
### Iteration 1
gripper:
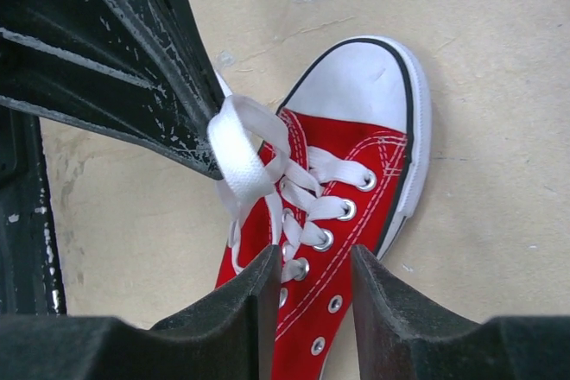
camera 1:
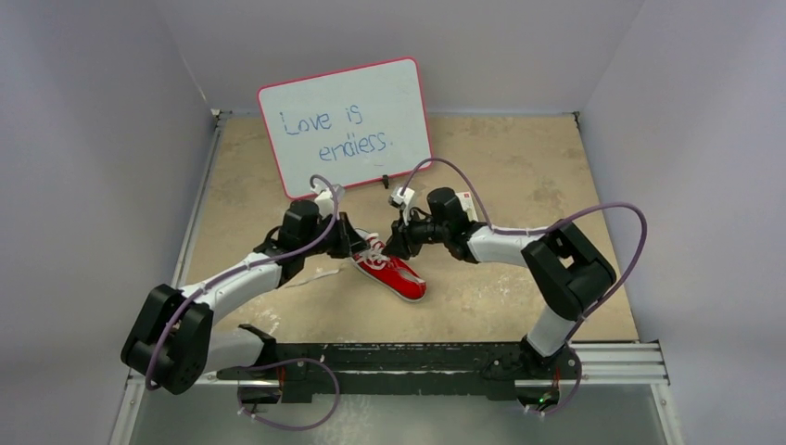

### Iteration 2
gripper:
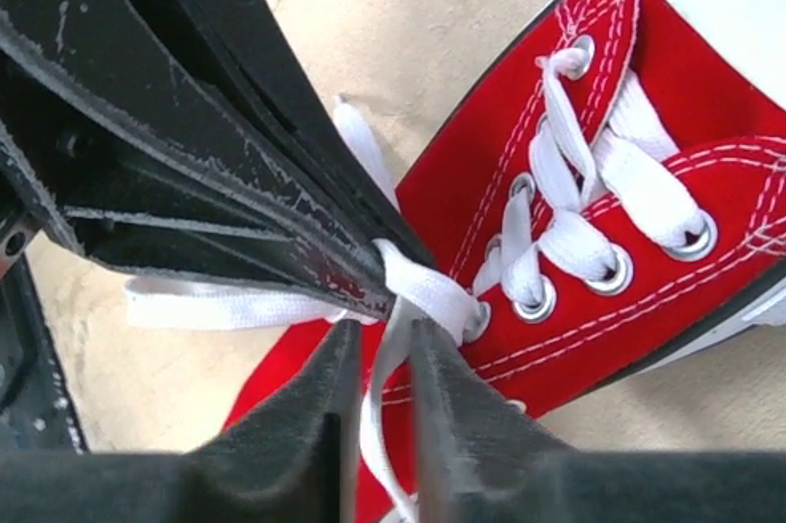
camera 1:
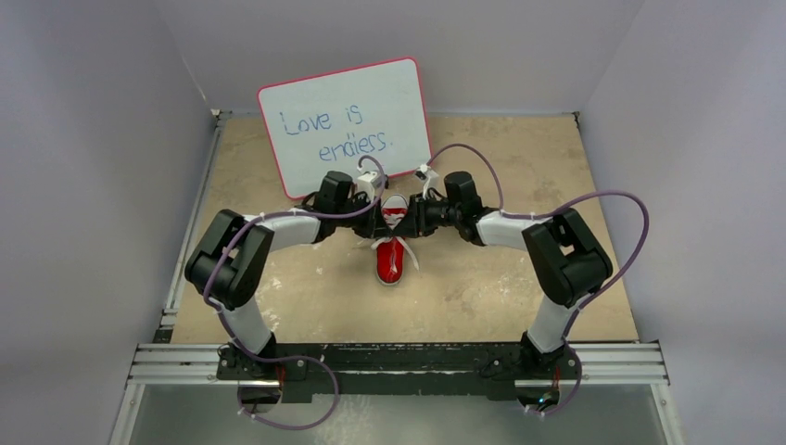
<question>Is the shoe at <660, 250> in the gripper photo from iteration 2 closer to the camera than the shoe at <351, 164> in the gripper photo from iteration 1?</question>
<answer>Yes.</answer>
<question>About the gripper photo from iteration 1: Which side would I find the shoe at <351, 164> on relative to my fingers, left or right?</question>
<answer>Right.</answer>
